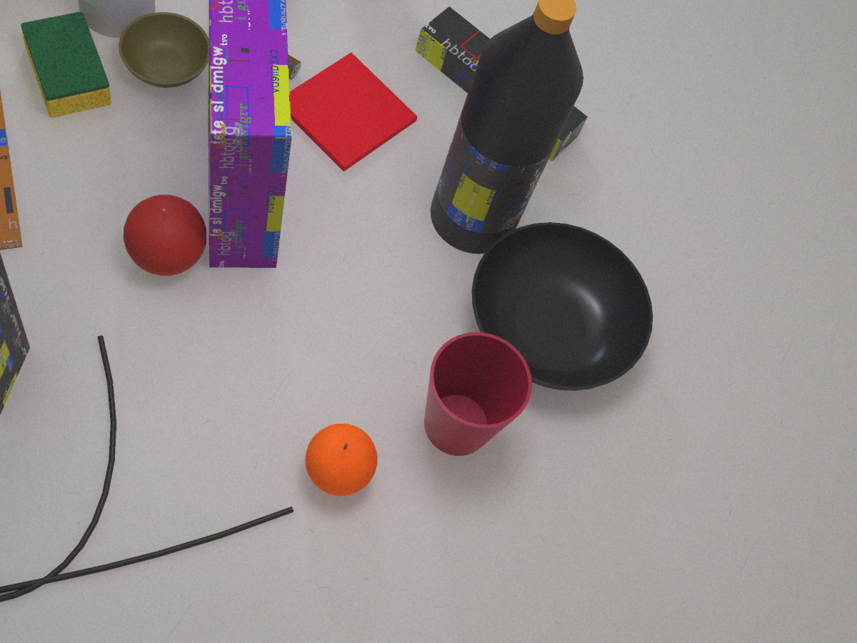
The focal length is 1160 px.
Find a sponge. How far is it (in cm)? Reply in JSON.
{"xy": [66, 64], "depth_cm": 111.5}
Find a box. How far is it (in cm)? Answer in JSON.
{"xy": [247, 131], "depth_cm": 90.1}
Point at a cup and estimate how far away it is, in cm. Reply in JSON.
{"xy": [474, 391], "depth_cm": 105.7}
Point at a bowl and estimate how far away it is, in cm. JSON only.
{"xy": [164, 49], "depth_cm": 117.9}
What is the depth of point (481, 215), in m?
1.08
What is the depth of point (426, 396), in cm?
106.5
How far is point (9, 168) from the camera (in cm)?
108.2
